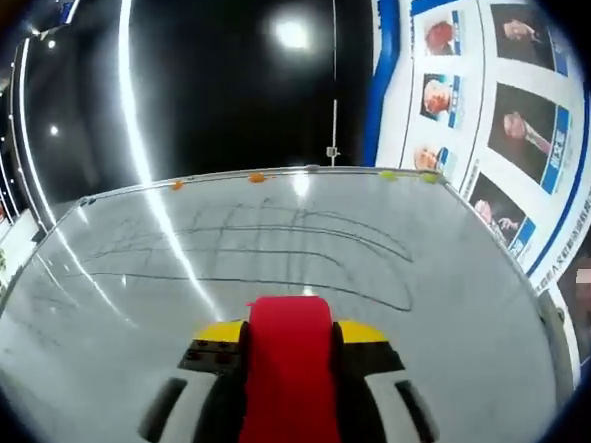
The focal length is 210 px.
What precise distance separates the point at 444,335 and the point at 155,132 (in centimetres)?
219.8

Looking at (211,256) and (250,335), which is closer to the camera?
(250,335)

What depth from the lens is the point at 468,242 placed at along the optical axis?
183 millimetres

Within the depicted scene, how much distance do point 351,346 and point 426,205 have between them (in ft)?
0.789

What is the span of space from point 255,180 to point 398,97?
36.60 inches

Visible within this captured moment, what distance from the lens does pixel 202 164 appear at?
1.785 meters

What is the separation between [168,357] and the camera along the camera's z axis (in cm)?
10.3

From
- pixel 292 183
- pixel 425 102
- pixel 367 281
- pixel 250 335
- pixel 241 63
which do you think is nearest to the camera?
pixel 250 335

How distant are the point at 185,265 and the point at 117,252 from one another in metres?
0.120

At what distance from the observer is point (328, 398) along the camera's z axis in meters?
0.068

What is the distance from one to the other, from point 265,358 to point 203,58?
1938 mm

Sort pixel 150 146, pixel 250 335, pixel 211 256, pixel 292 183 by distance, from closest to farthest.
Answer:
pixel 250 335, pixel 211 256, pixel 292 183, pixel 150 146

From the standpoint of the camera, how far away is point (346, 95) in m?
1.444

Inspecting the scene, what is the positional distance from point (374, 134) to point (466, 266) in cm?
127.4

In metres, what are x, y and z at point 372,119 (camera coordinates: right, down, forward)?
(0.495, -0.657, 1.173)

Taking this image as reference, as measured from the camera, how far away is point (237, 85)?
139.7cm

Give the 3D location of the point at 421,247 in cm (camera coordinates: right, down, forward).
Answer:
(12.7, 2.5, 18.3)

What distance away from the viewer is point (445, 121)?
48.9 cm

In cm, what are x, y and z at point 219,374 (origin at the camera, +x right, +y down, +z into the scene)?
(-2.8, 5.8, 6.0)

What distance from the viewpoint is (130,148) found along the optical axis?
4.722ft

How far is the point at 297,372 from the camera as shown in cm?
8.0

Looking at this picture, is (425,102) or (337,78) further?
(337,78)

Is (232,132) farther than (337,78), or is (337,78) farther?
(232,132)
